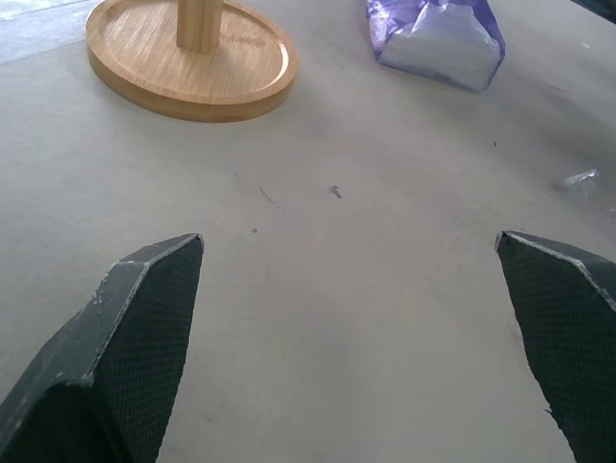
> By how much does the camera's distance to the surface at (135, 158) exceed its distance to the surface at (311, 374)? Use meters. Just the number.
0.05
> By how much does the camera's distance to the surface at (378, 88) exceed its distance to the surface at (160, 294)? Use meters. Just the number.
0.23
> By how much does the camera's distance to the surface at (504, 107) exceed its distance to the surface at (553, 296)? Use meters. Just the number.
0.26
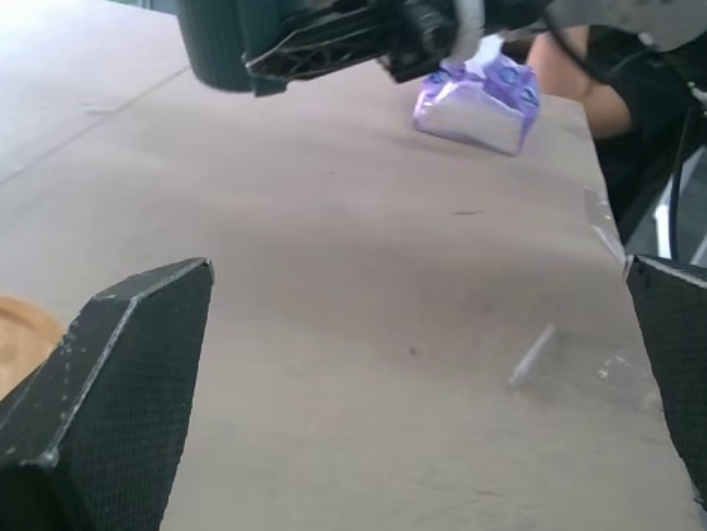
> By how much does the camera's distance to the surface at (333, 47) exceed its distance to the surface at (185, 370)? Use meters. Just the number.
0.20
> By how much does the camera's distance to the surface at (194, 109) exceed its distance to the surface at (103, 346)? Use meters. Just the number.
0.42
